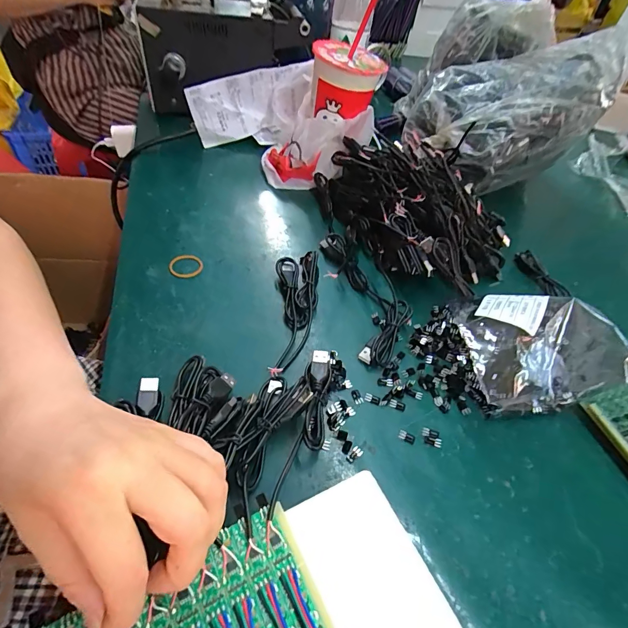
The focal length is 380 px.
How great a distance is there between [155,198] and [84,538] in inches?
15.00

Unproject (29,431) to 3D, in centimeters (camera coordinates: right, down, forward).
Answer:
(-13.0, 5.4, 17.2)

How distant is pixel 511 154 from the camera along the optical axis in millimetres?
451

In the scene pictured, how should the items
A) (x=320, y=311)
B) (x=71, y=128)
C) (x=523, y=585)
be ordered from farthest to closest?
(x=71, y=128) → (x=320, y=311) → (x=523, y=585)

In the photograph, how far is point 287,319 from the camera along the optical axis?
0.345 meters

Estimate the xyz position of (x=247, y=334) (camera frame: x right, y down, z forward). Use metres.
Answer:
(-0.062, 0.019, 0.346)

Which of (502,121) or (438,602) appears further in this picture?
(502,121)

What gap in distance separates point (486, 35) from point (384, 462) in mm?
564

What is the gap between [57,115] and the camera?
929 millimetres

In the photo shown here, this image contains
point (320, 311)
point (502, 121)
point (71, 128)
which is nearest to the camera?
point (320, 311)

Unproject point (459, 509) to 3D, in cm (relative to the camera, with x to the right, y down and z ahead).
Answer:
(9.8, 13.2, 25.4)

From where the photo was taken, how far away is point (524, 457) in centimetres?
28.2

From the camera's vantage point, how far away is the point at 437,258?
0.369m

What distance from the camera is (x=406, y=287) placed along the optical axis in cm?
40.7

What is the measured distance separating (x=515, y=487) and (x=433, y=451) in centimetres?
6.0

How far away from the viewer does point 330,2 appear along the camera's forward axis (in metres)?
0.585

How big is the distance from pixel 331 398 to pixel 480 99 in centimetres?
41.2

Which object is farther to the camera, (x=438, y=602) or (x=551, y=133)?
(x=551, y=133)

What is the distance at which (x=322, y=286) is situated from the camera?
0.392m

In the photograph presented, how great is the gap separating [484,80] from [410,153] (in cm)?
15.8

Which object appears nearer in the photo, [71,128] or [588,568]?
[588,568]

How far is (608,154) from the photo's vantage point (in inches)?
27.18

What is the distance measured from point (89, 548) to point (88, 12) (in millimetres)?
1088
